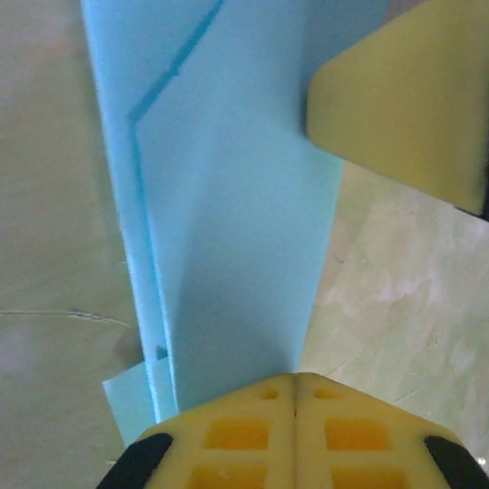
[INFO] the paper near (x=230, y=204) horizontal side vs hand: Left.
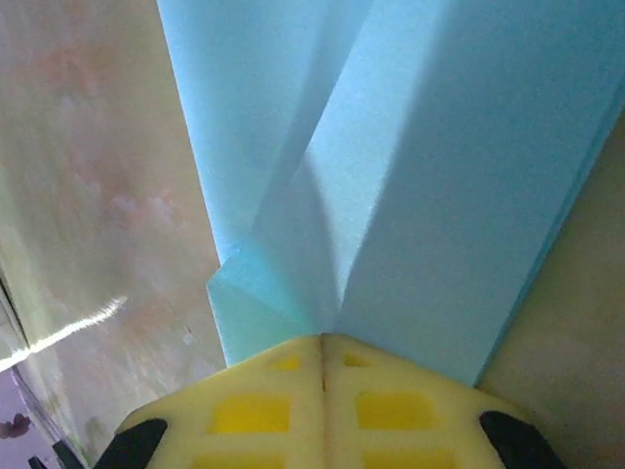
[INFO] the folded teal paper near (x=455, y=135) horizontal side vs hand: Right.
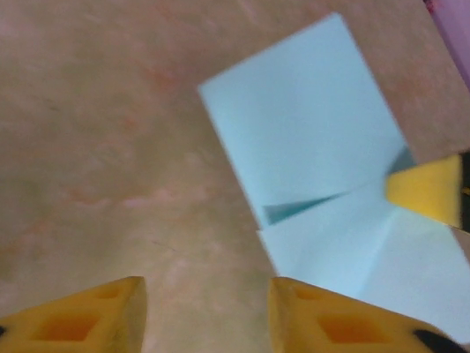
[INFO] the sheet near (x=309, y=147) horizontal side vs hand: Right.
